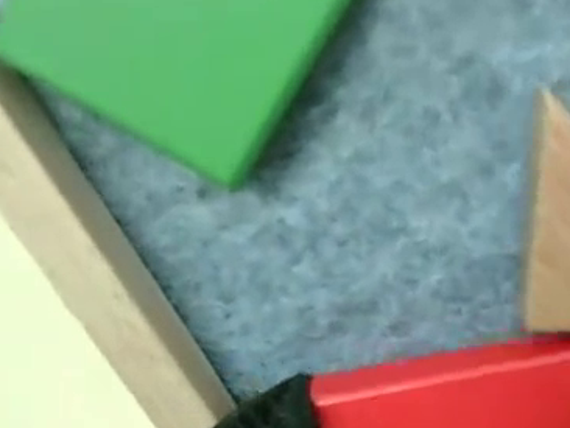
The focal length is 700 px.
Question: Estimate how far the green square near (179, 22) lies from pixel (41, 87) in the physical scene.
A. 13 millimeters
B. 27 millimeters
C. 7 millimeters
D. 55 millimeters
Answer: B.

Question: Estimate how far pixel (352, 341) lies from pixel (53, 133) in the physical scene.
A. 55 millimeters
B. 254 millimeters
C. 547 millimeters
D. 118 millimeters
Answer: A.

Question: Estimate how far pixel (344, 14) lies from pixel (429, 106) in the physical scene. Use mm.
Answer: 17 millimeters.

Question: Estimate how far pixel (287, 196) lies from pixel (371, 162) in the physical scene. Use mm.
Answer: 14 millimeters.

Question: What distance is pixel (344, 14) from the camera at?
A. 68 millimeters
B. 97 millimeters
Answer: B.

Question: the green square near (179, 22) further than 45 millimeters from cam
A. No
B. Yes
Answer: B.

